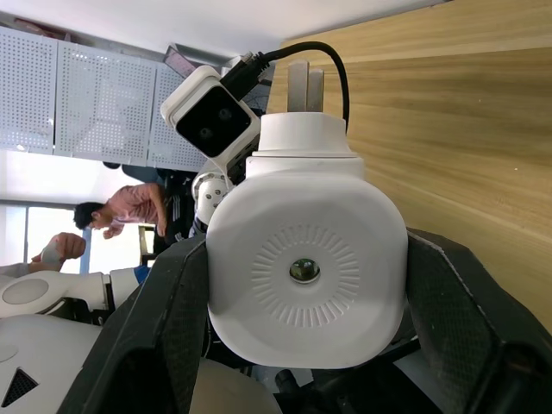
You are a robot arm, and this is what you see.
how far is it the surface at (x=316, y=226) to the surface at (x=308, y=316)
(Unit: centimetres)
2.7 centimeters
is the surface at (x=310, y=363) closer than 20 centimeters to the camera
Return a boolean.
true
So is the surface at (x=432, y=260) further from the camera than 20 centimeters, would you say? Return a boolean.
false
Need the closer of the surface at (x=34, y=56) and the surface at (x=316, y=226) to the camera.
the surface at (x=316, y=226)
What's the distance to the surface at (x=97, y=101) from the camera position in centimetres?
125.3 centimeters
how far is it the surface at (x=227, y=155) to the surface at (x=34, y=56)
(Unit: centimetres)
130.2 centimeters
